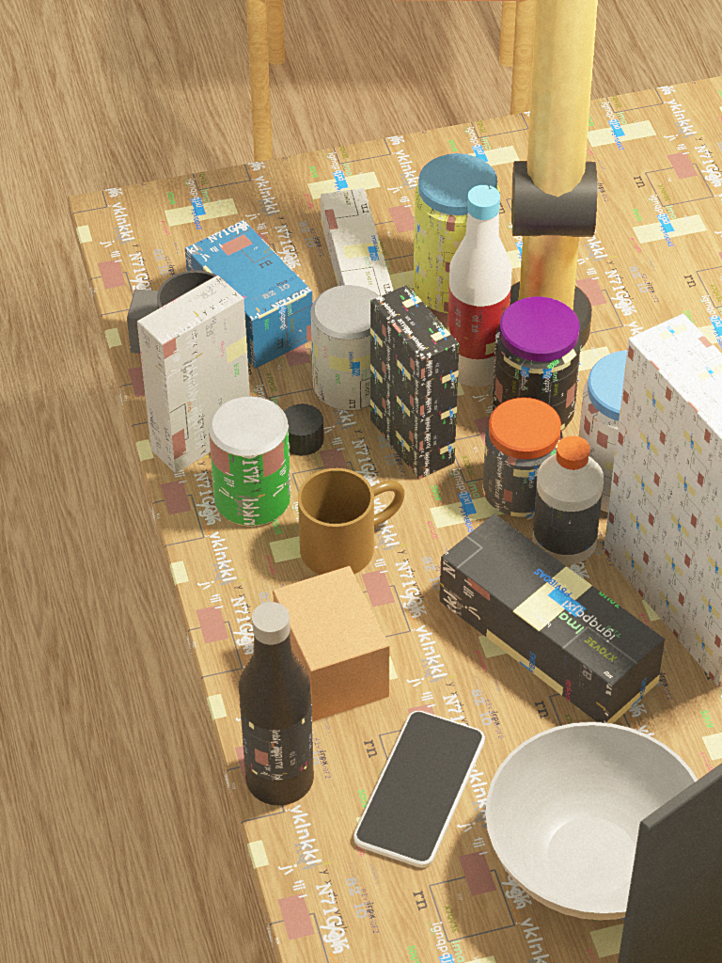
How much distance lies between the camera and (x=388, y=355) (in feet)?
7.292

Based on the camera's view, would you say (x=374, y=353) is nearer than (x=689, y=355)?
No

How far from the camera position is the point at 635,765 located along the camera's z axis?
6.640 ft

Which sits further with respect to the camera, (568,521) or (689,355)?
(568,521)

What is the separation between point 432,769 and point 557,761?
0.111 meters

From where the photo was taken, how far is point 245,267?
7.795 feet

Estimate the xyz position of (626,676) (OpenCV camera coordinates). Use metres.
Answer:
(0.232, 0.170, 2.057)

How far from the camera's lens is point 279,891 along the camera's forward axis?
1.988 metres

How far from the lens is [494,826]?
196.8 cm

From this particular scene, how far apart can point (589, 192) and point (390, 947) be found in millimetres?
746

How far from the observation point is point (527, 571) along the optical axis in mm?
2125

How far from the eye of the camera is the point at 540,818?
2.022 m

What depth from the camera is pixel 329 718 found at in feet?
6.900

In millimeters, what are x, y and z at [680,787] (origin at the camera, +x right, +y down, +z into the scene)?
(271, 260, 1997)

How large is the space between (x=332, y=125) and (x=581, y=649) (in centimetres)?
186.0

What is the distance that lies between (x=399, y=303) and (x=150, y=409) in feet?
0.860

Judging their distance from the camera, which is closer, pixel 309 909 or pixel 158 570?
pixel 309 909
